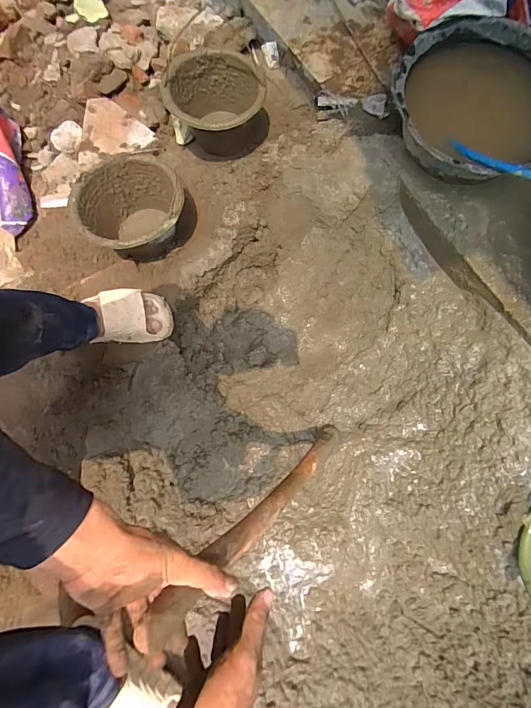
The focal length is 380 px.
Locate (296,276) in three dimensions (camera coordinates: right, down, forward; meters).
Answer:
(0.098, -0.242, 1.106)

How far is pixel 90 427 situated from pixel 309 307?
630 mm

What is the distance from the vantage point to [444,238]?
3.061 feet

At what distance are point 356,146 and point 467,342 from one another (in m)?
0.624

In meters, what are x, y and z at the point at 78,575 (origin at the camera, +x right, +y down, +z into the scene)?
(-0.159, 0.187, 0.374)

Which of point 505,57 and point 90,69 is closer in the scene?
point 505,57

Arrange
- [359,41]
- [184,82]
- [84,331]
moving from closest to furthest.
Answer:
[84,331] < [184,82] < [359,41]

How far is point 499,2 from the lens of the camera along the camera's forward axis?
79.3 centimetres

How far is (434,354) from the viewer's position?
3.299 feet

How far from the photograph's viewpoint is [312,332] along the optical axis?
43.63 inches

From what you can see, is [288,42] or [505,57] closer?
[505,57]

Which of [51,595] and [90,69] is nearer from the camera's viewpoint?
[51,595]

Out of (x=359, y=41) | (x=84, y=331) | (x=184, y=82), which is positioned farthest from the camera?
(x=359, y=41)

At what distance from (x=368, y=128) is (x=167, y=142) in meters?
0.593

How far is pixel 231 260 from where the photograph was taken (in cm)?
101.6

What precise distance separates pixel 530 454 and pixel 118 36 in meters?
1.631

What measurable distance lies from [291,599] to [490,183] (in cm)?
116.7

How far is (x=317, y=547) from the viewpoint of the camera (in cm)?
97.3

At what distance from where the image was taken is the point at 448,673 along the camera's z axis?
3.035ft

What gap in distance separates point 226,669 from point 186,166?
1109mm

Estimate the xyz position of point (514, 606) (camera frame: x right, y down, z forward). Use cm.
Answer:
(56.7, 55.9, 87.9)

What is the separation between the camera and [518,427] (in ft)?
2.927

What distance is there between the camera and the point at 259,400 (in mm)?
1084
